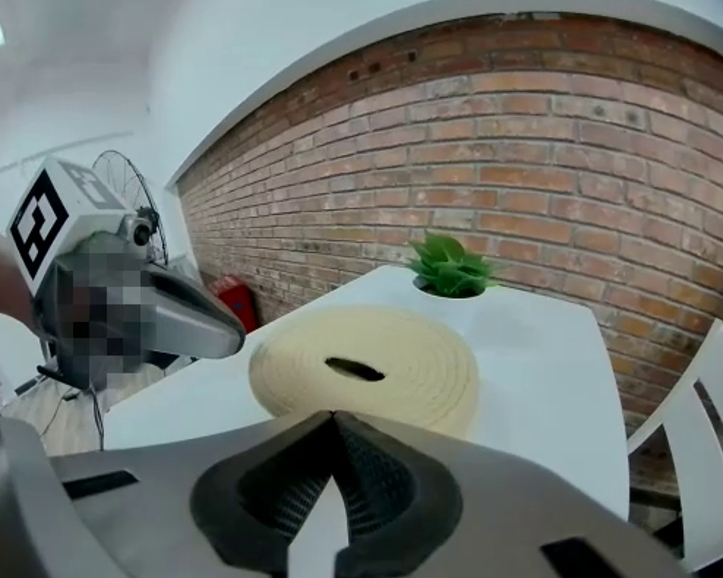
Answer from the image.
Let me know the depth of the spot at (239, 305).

1.368 metres

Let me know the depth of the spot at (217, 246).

1.624 metres

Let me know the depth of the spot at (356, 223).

0.785 metres

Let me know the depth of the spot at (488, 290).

0.541 metres

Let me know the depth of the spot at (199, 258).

2.052 metres

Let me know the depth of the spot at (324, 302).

0.530 metres

